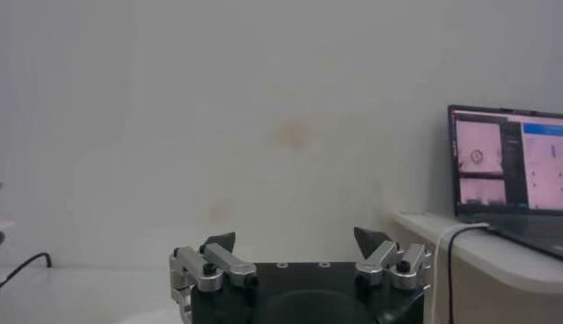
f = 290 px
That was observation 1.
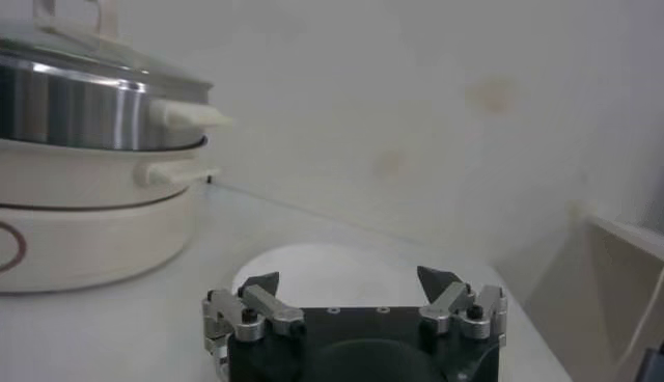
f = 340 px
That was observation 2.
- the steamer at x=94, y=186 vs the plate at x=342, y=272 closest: steamer
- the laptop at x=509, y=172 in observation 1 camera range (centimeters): 66
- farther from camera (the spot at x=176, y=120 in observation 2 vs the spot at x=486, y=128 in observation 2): spot at x=486, y=128 in observation 2
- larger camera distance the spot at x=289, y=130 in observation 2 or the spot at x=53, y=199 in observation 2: spot at x=289, y=130 in observation 2
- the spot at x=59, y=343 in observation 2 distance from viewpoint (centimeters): 28
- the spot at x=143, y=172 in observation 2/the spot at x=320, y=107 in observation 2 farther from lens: spot at x=320, y=107 in observation 2
